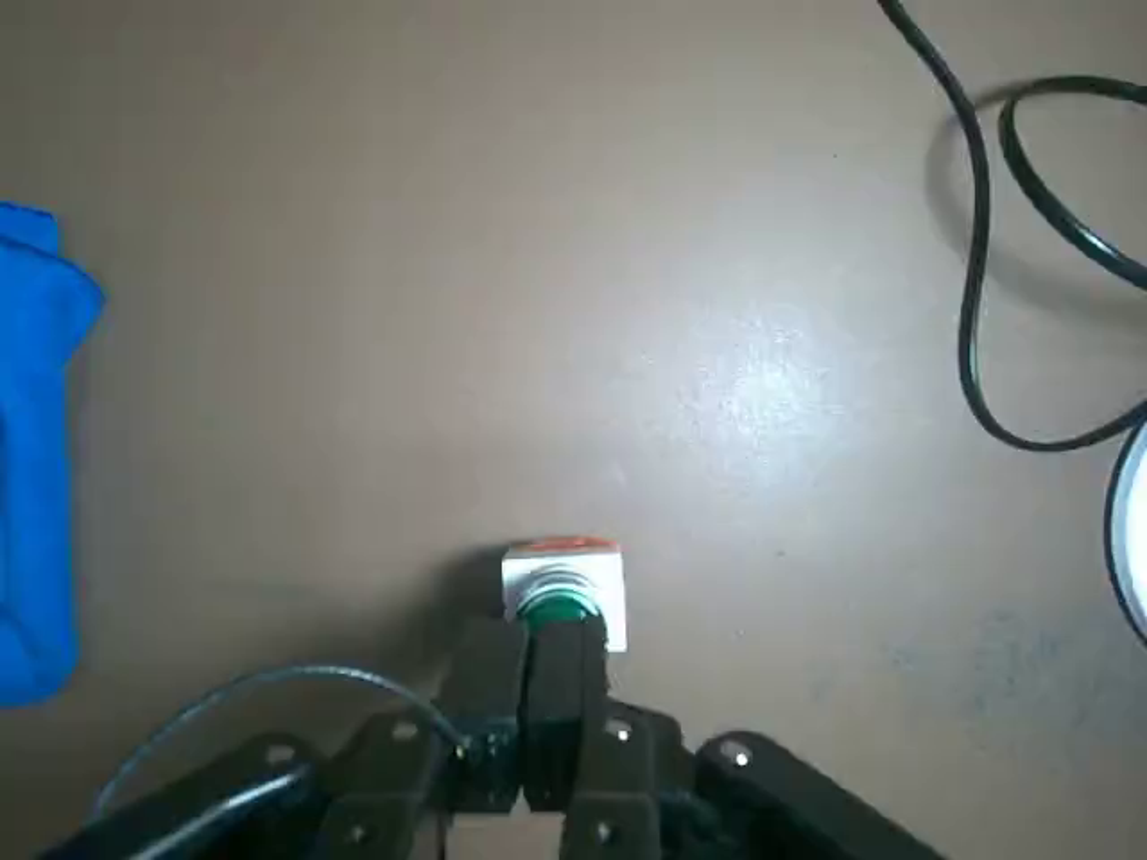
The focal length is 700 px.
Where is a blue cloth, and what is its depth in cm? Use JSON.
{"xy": [49, 303], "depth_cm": 23.5}
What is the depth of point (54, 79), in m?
0.248
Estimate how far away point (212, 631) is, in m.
0.257
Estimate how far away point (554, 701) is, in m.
0.111
